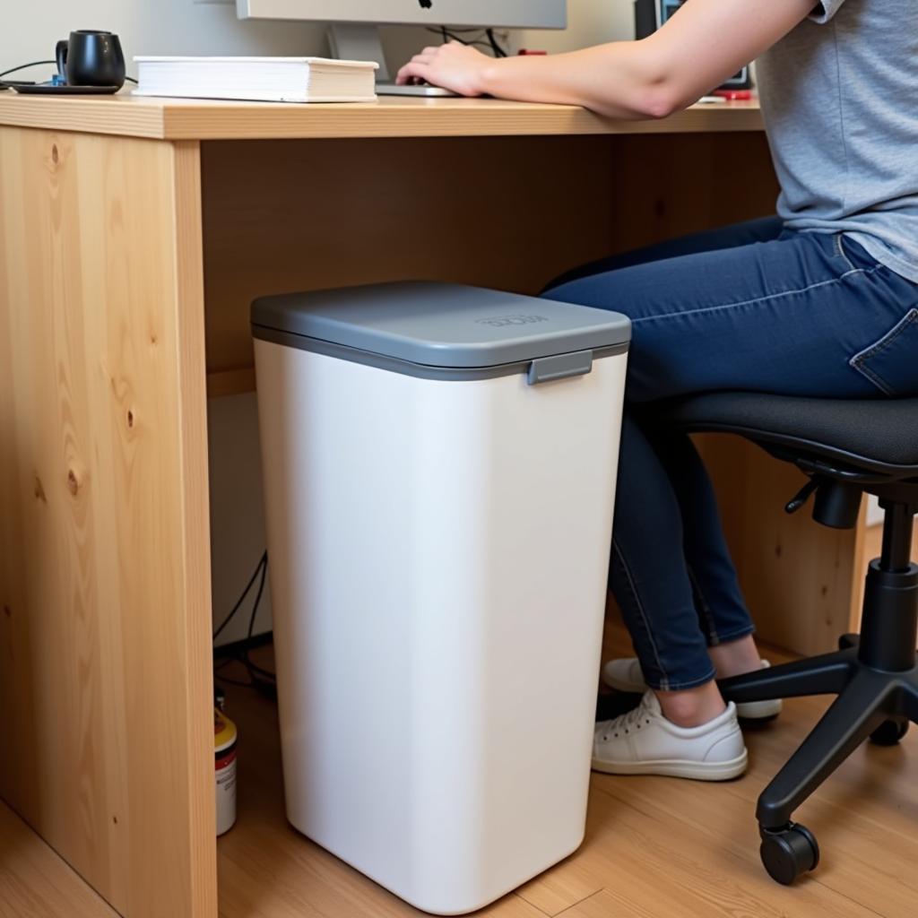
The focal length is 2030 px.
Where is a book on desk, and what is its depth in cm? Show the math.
Location: (257, 79)
Edge pixels: (138, 75), (373, 81)
Apparent size = sqrt((373 - 138)^2 + (81 - 75)^2) = 235 px
Real size ≈ 24.6 cm
Distance from the camera = focal length * real size / apparent size = 2030 * 24.6 / 235 = 212.5 cm
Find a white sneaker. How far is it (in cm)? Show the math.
Location: (636, 684)
Edge pixels: (602, 670), (780, 712)
Apparent size = sqrt((780 - 602)^2 + (712 - 670)^2) = 183 px
Real size ≈ 25.7 cm
Distance from the camera = focal length * real size / apparent size = 2030 * 25.7 / 183 = 285.1 cm
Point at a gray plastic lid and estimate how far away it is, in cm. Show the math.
Location: (442, 322)
Edge pixels: (252, 314), (628, 333)
Apparent size = sqrt((628 - 252)^2 + (333 - 314)^2) = 376 px
Real size ≈ 40.9 cm
Distance from the camera = focal length * real size / apparent size = 2030 * 40.9 / 376 = 220.8 cm
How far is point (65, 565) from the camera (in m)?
2.296
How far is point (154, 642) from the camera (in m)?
2.162
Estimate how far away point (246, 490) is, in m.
2.916
